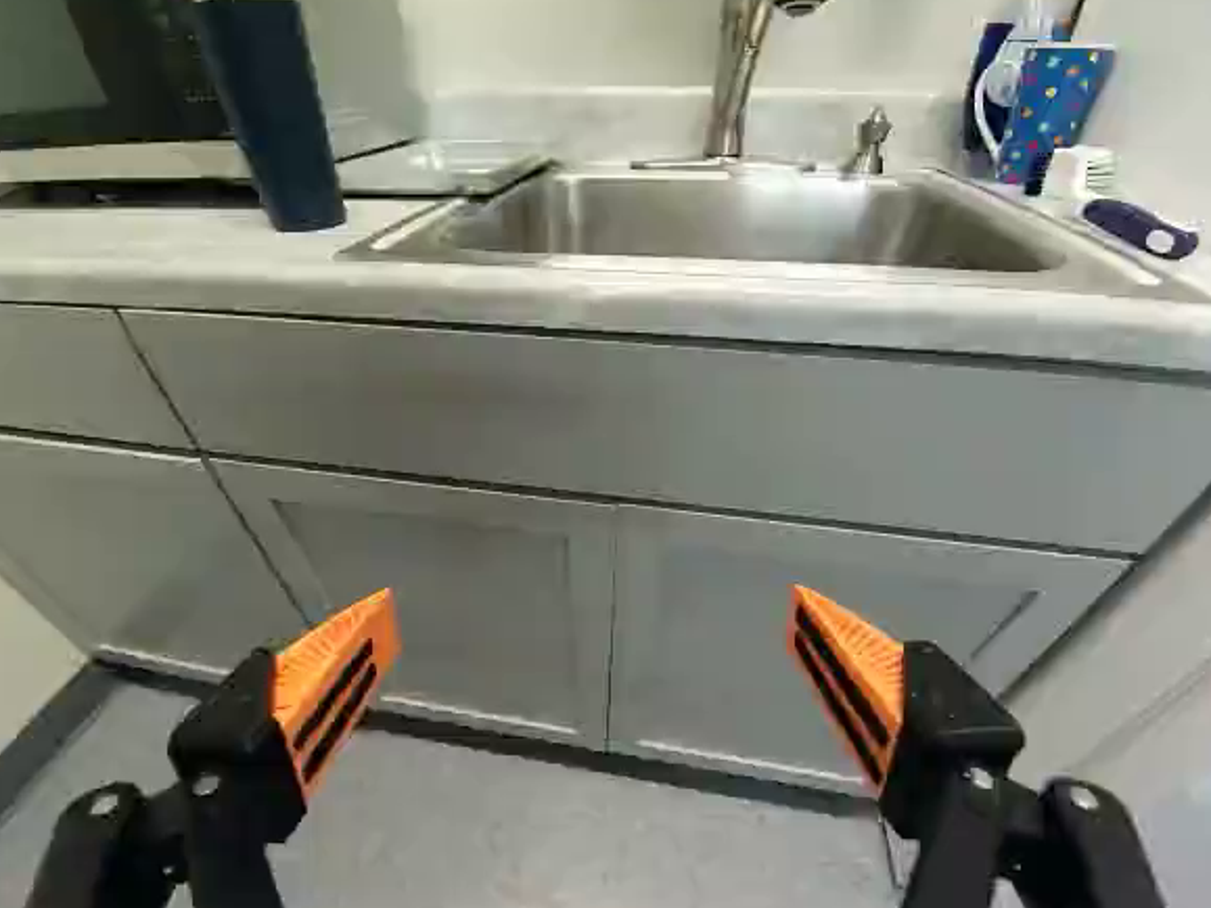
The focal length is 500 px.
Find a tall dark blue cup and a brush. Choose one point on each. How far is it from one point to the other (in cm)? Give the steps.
Tall dark blue cup: at (272, 111), depth ≈ 42.1 cm
Brush: at (1140, 227), depth ≈ 41.2 cm
Offset across the image ≈ 75.2 cm
Depth offset = 42.1 - 41.2 = 0.9 cm
Distance = sqrt(offset across the image^2 + depth offset^2) = sqrt(75.2^2 + 0.9^2) = 75.2 cm
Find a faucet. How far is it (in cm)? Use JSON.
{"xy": [745, 51], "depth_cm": 60.8}
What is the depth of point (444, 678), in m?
0.82
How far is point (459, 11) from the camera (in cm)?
75.0
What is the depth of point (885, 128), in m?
0.67
